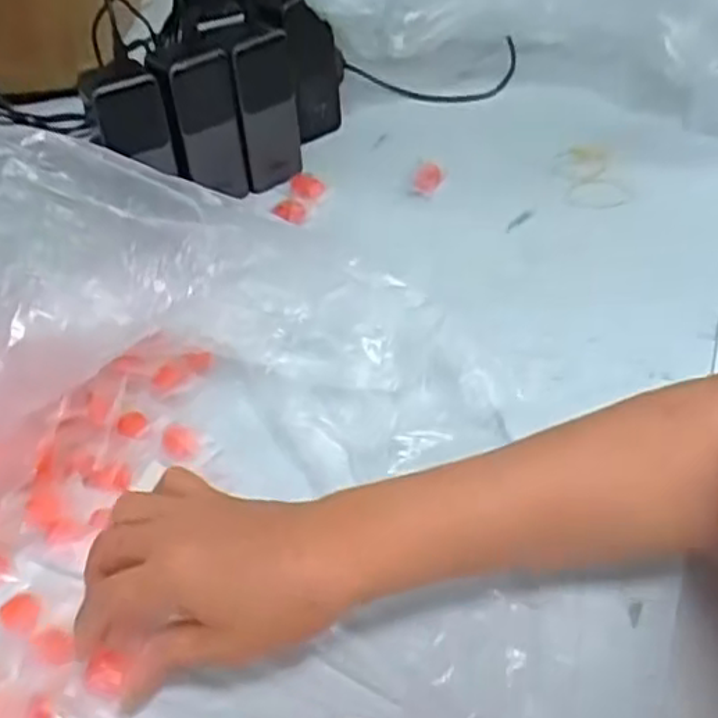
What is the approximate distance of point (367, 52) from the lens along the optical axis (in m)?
0.882

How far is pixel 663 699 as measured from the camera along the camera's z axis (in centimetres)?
37.8

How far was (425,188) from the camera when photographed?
2.524 ft

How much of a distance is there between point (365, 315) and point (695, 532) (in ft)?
0.789

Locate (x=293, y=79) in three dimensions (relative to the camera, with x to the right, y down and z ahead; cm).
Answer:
(-6.0, -25.5, 77.9)

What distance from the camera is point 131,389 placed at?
0.549 metres

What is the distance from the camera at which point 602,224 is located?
70.4cm

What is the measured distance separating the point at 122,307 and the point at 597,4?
0.657 m

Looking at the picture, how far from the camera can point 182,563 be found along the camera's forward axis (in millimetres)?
352

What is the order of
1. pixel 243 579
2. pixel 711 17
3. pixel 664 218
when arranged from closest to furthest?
pixel 243 579, pixel 664 218, pixel 711 17

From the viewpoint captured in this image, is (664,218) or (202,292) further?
(664,218)

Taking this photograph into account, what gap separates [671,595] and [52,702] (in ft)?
0.989

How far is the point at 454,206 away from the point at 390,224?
7.3cm

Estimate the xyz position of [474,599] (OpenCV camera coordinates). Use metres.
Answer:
(0.057, 0.119, 0.415)

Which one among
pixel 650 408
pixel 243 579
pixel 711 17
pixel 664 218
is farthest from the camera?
pixel 711 17

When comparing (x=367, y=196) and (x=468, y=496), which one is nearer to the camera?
(x=468, y=496)

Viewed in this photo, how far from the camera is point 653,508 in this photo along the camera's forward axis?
381 mm

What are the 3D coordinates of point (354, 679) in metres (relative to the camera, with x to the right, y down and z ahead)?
(-0.002, 0.153, 0.396)

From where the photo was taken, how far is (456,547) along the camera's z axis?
1.220ft

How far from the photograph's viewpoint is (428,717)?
1.244ft

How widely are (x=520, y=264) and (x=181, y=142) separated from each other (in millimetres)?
304

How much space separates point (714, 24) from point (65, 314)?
2.152 feet
